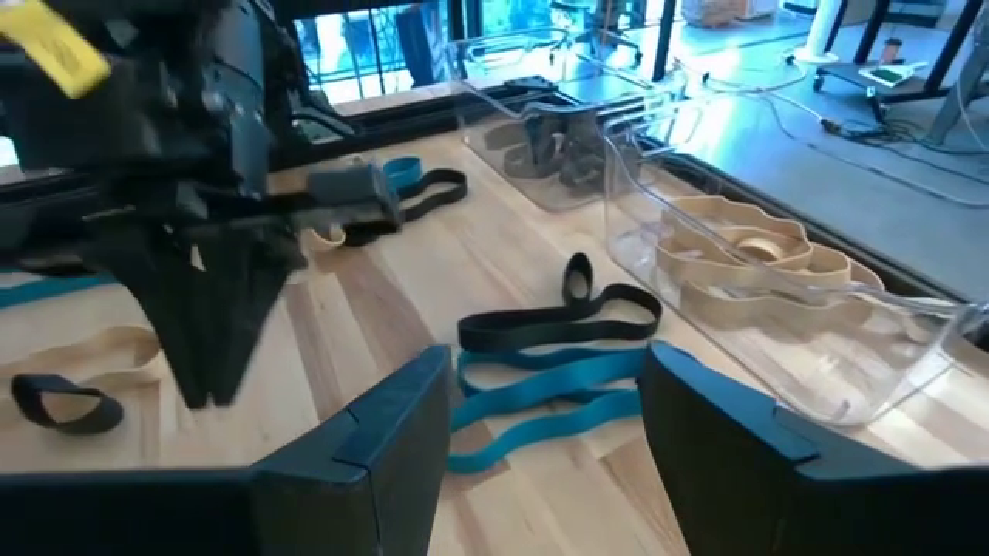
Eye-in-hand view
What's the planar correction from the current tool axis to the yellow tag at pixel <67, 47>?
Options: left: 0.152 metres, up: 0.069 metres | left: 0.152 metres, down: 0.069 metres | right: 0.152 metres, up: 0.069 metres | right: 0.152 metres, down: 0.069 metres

left: 0.152 metres, up: 0.069 metres

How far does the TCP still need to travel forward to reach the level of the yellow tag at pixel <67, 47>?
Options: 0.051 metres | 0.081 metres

0.081 metres

